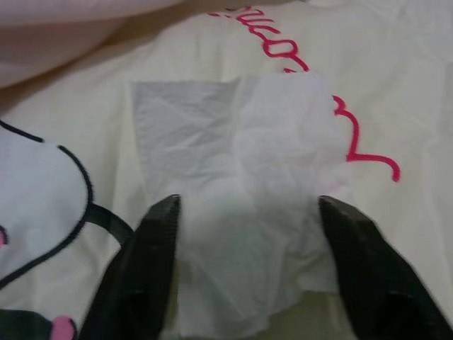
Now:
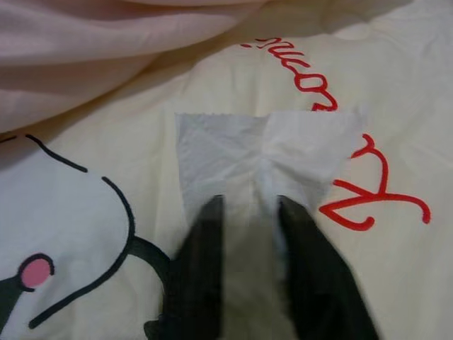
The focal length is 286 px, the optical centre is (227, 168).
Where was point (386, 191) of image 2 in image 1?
[357, 152]
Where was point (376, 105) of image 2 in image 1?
[346, 68]
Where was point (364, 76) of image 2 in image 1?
[335, 41]
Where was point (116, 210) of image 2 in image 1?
[73, 178]
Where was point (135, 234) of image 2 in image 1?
[93, 202]
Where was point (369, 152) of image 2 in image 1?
[340, 114]
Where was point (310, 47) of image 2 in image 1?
[280, 14]
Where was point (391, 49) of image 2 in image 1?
[365, 14]
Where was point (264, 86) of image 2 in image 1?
[231, 53]
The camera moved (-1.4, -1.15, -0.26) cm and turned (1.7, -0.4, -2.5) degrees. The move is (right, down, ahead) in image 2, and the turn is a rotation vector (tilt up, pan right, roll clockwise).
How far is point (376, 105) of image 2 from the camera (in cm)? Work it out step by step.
In image 1: (346, 68)
Lens distortion: small
With the camera's turn undone = (346, 68) rotated by (-1.7, 0.4, 2.5) degrees = (351, 82)
Disparity in x = 351 − 376 = -25 px
Pixels from centre = 351 − 227 = 124 px
Depth = (focal length × move right − pixels from centre × move ahead) / disparity = (286 × (-1.4) − 124 × (-0.26)) / (-25) = (-400.4 − (-32.24)) / (-25) = -368.16 / (-25) = 14.7 cm
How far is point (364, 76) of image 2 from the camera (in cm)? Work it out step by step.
In image 1: (335, 41)
Lens distortion: small
With the camera's turn undone = (335, 41) rotated by (-1.7, 0.4, 2.5) degrees = (341, 55)
Disparity in x = 341 − 364 = -23 px
Pixels from centre = 341 − 227 = 114 px
Depth = (focal length × move right − pixels from centre × move ahead) / disparity = (286 × (-1.4) − 114 × (-0.26)) / (-23) = (-400.4 − (-29.64)) / (-23) = -370.76 / (-23) = 16.1 cm
